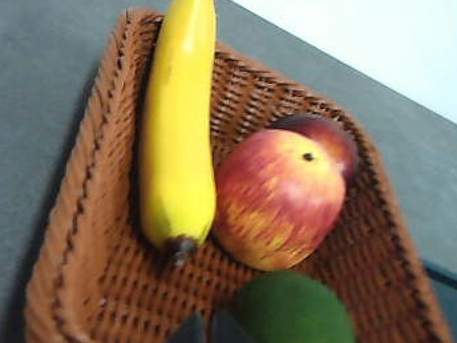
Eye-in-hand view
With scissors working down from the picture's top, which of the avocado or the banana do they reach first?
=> The banana.
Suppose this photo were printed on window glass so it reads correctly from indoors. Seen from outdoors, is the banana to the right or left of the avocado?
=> Right.
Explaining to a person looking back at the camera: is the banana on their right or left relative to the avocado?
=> Right.
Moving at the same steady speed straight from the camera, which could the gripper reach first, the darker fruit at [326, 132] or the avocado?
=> The avocado.
